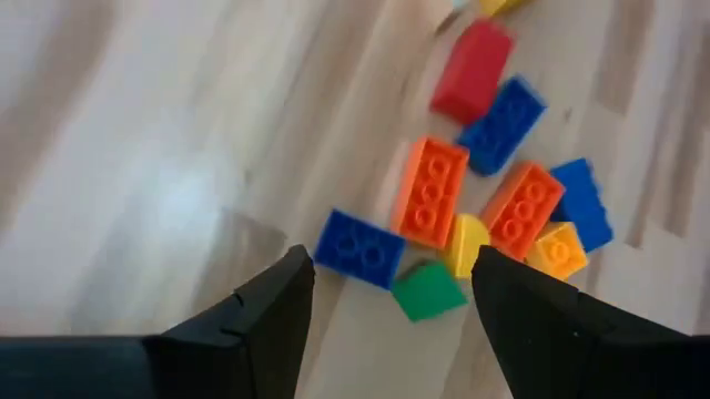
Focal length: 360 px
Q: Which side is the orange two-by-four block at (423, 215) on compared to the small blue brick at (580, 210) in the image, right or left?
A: Left
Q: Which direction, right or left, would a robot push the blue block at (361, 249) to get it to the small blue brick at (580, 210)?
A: Right
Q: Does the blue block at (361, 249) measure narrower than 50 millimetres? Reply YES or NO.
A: YES
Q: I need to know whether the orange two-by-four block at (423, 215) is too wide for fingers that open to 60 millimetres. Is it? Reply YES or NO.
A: NO
